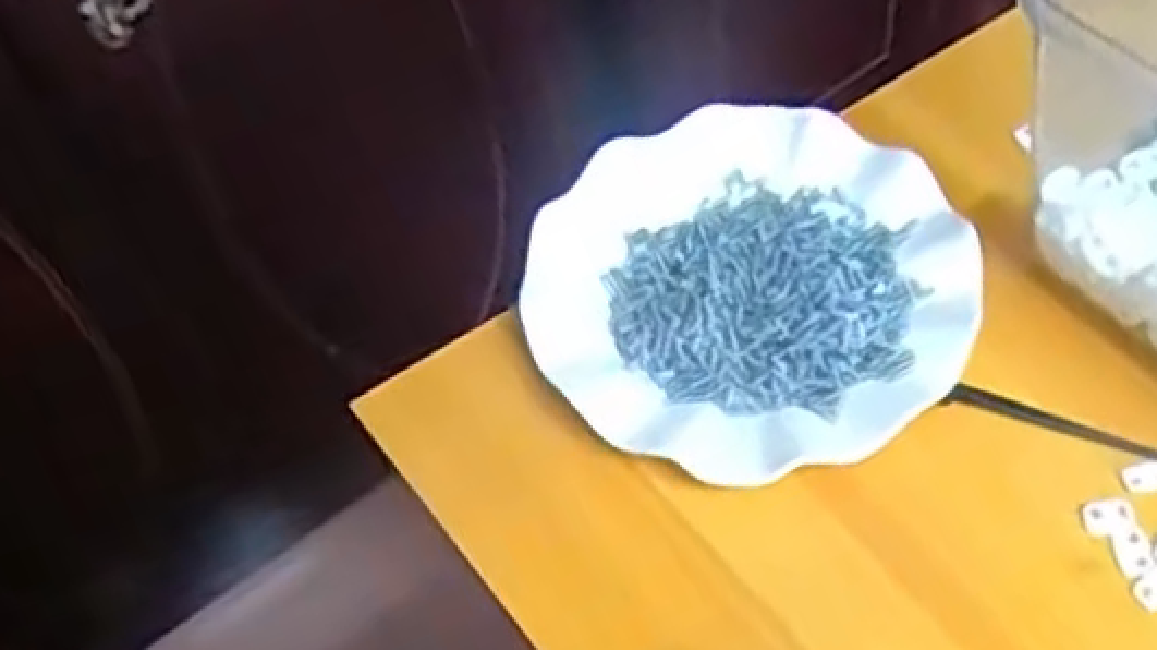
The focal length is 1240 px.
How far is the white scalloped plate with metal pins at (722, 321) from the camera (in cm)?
52.0
